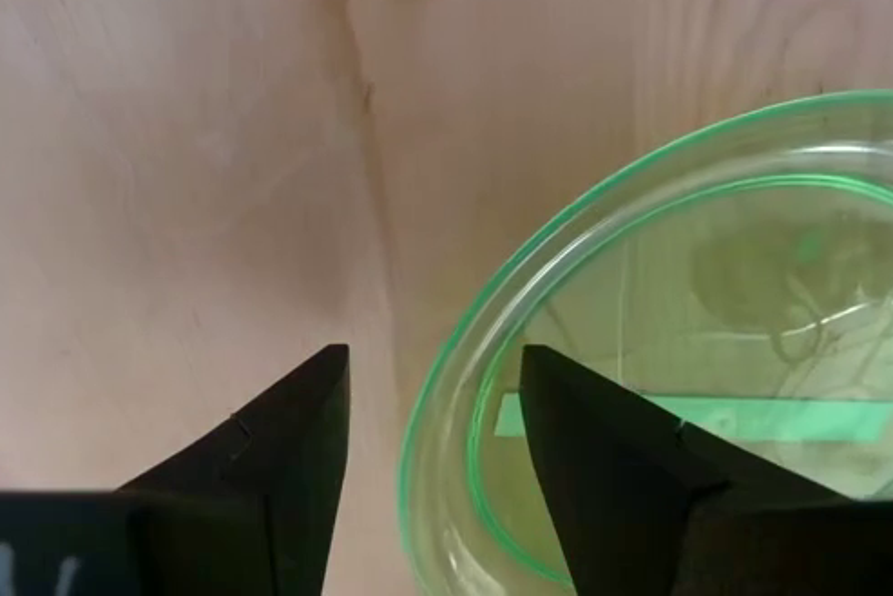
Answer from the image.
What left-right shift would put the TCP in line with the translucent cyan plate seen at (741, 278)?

Close to 0.065 metres to the right.

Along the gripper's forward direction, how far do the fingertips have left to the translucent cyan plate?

Roughly 0.020 metres ahead of the tips.

